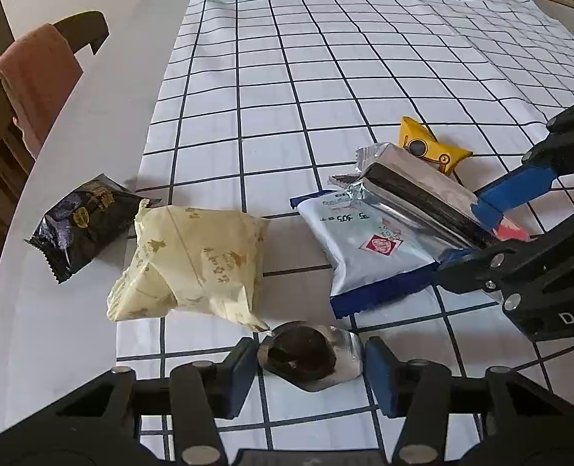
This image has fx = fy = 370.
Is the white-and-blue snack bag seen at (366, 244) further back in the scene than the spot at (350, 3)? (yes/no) no
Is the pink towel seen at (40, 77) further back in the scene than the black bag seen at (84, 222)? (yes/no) yes
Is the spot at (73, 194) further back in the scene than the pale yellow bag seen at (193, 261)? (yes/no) yes
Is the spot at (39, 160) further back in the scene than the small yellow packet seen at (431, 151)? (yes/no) yes
